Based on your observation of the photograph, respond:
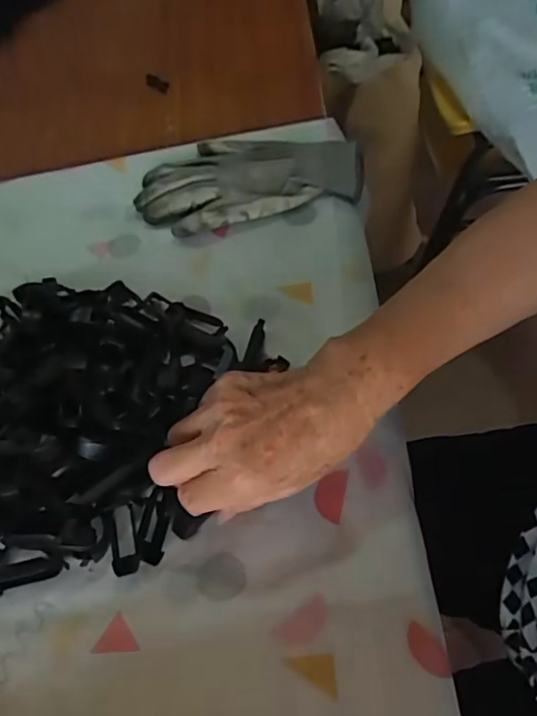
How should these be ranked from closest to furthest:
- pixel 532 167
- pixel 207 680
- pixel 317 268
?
pixel 207 680 → pixel 317 268 → pixel 532 167

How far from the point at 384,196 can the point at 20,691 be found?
101.2 centimetres

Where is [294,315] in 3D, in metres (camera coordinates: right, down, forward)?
(0.021, -0.033, 0.460)

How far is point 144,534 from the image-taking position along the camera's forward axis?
35.1 centimetres

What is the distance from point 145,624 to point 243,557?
74 millimetres

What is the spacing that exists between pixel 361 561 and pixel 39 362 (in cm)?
25.9

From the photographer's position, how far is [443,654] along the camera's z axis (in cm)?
30.0

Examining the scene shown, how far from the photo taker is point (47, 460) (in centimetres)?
35.1

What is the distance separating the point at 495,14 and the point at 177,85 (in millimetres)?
514

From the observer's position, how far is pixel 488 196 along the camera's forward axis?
972 mm

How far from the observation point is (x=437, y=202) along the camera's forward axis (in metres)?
1.199

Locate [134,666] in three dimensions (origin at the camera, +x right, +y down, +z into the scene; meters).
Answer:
(-0.082, 0.187, 0.305)

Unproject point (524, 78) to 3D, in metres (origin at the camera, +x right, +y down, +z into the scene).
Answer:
(0.360, -0.387, 0.831)

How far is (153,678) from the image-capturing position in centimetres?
30.1

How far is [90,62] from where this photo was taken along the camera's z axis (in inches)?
28.27

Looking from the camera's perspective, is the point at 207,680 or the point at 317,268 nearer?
the point at 207,680

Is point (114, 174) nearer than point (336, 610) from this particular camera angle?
No

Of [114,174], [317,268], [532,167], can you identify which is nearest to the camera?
[317,268]

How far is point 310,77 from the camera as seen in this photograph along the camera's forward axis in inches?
30.82

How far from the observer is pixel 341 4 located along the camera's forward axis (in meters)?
0.915

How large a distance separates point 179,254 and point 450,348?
0.875ft

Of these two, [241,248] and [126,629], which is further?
[241,248]

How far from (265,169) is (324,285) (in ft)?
0.462
